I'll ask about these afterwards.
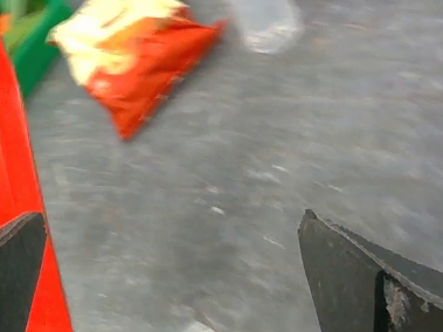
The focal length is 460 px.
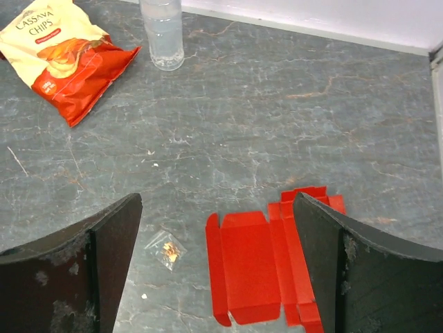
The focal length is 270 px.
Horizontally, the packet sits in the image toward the left.
